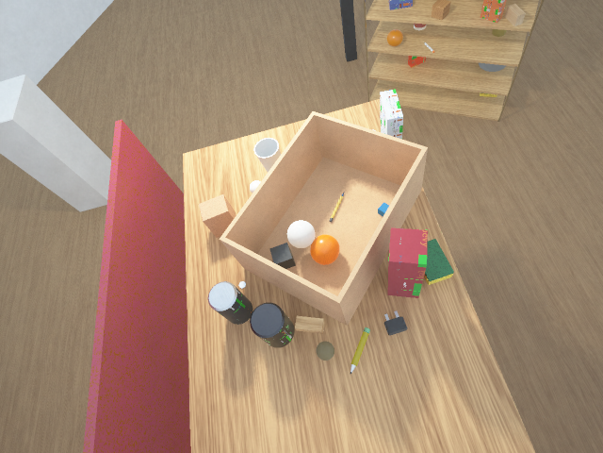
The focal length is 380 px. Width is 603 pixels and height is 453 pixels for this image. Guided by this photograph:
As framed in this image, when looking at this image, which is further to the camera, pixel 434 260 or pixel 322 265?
pixel 322 265

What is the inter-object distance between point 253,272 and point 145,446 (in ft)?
1.422

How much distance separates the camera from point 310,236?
2.883ft

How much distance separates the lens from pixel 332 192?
1029mm

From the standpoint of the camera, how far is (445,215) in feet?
6.345

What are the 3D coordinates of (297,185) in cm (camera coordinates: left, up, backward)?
(1.1, 11.0, -102.1)

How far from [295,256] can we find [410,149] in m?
0.374

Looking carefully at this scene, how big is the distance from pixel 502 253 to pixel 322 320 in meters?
1.302

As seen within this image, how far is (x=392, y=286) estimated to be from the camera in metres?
0.813

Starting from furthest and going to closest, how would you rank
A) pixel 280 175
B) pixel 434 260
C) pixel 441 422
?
1. pixel 280 175
2. pixel 434 260
3. pixel 441 422

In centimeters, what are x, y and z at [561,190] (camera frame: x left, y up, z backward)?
(-128.6, 18.0, -188.1)

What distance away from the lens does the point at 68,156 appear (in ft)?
6.879

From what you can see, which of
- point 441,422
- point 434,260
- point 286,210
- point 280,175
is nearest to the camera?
point 441,422

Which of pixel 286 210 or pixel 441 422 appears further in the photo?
pixel 286 210

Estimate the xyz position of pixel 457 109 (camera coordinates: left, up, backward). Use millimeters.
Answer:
(-914, 682, -2224)

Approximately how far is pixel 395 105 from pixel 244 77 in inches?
83.00

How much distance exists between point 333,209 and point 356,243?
0.387ft

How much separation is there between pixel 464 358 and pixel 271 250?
0.482 meters

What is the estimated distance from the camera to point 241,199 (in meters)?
1.078

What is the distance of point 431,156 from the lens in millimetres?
2120

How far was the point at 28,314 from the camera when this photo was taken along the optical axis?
2.128 m

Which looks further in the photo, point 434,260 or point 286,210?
point 286,210

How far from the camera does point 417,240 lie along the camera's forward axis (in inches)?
27.96
